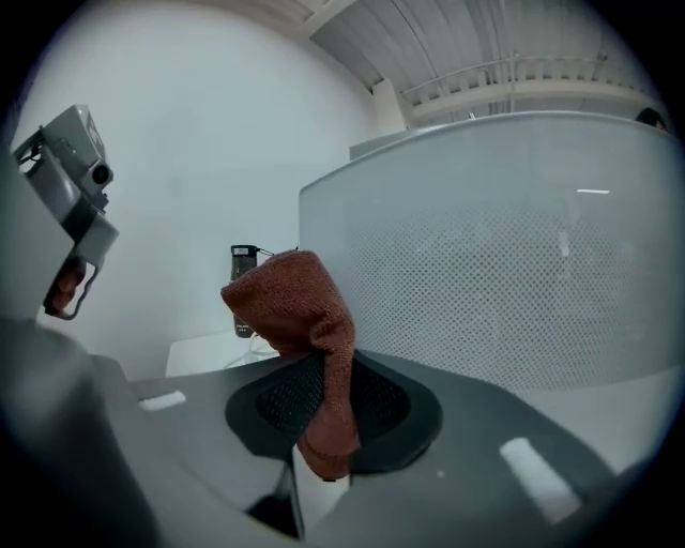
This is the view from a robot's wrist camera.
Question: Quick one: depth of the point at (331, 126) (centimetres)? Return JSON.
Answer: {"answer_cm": 73.9}

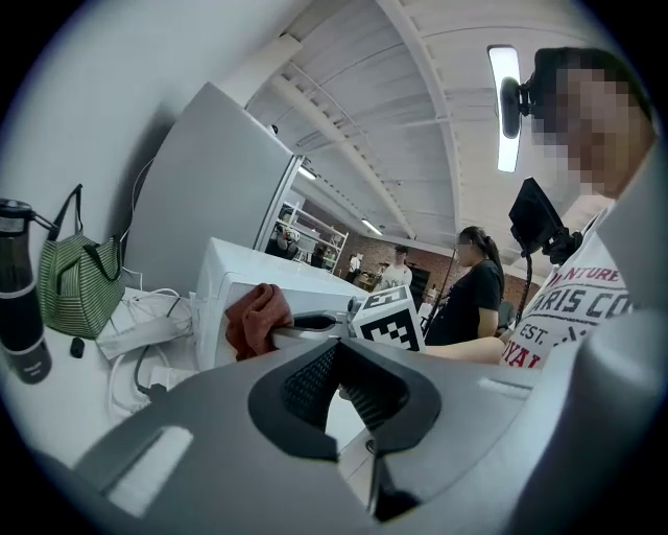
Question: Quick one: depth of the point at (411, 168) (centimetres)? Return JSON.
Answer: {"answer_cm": 222.6}

